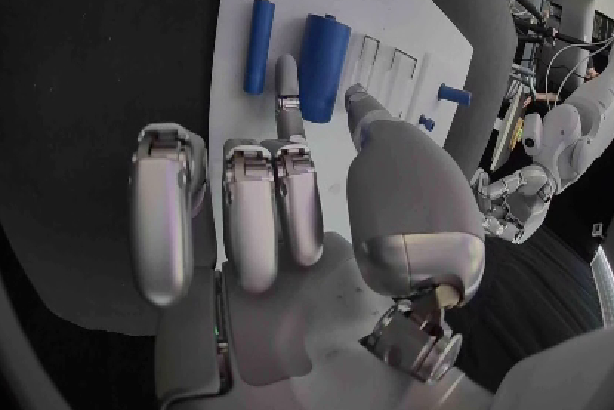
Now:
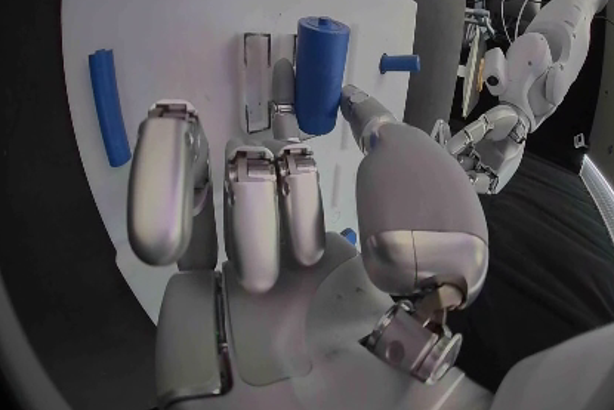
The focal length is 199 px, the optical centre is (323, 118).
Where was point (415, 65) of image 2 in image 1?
[465, 100]
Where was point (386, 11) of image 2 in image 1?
[450, 49]
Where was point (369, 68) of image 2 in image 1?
[430, 94]
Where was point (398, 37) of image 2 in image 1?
[455, 73]
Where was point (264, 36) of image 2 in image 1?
[373, 40]
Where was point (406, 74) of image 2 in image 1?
[454, 106]
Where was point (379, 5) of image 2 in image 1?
[446, 42]
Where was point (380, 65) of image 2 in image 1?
[439, 93]
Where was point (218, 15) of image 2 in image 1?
[343, 12]
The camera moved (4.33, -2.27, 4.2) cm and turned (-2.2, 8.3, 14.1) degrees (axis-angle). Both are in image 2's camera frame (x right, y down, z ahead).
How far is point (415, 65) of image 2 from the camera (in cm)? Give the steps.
Match in image 1: (465, 100)
Lens distortion: too large to triangulate
Depth by eye ≈ 20.2 cm
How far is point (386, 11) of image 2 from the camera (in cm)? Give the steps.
Match in image 1: (450, 49)
Lens distortion: too large to triangulate
Depth by eye ≈ 22.4 cm
